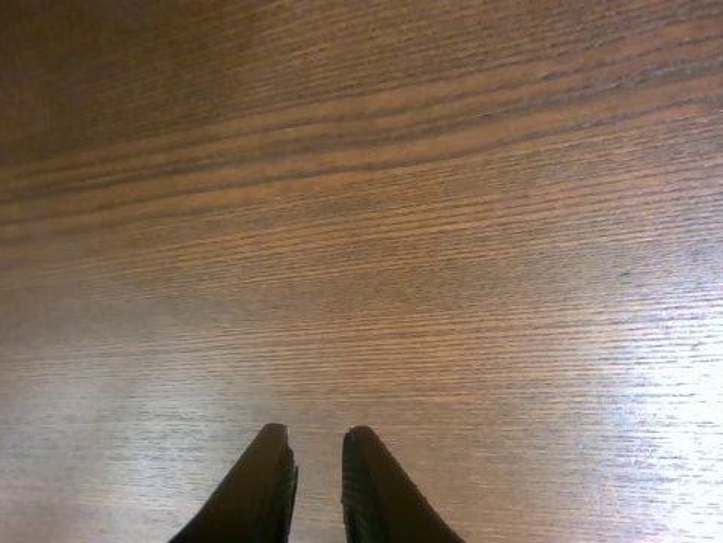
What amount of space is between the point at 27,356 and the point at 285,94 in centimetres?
21.9

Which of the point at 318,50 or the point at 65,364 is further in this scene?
the point at 65,364

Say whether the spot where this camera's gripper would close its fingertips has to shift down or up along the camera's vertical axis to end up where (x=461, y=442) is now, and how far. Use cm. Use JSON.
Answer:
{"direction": "down", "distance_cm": 4.3}

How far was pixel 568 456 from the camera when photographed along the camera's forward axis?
0.218 meters

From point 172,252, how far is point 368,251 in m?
0.095

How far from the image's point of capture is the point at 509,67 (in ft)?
0.578

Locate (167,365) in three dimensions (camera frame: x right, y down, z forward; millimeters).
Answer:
(-102, 50, 249)

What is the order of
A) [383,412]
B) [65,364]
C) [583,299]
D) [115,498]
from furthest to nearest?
[115,498] → [65,364] → [383,412] → [583,299]

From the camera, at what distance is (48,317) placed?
25.6 cm

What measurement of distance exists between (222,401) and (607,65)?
22.1 cm

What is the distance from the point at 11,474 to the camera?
306 millimetres

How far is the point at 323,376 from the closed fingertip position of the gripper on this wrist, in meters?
0.138

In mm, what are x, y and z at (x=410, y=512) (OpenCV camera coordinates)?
(6, 30, 61)

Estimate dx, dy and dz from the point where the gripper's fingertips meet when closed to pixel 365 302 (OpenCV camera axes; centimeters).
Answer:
(1.0, -2.1, 12.0)

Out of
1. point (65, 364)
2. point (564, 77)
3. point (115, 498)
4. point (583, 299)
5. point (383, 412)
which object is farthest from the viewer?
point (115, 498)

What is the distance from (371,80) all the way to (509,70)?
0.162ft

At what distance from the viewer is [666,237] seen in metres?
0.184

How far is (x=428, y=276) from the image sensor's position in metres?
0.206

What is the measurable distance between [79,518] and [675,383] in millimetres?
345

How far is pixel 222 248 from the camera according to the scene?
0.724 ft

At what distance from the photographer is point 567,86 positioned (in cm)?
17.5

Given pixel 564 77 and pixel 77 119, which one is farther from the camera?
pixel 77 119

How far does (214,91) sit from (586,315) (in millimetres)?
175

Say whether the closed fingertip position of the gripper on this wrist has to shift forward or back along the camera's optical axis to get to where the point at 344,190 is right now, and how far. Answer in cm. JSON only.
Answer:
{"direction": "forward", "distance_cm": 10.7}

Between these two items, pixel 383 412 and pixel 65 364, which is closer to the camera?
pixel 383 412

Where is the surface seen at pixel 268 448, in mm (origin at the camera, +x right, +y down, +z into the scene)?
(-15, 29, 79)

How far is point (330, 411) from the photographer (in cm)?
23.6
